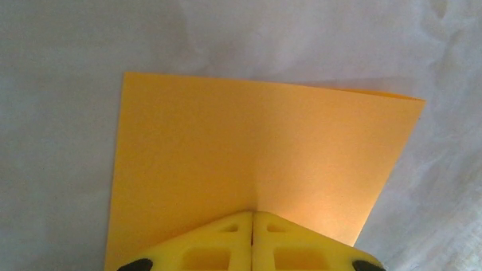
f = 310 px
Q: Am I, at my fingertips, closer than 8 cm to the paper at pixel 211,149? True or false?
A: true
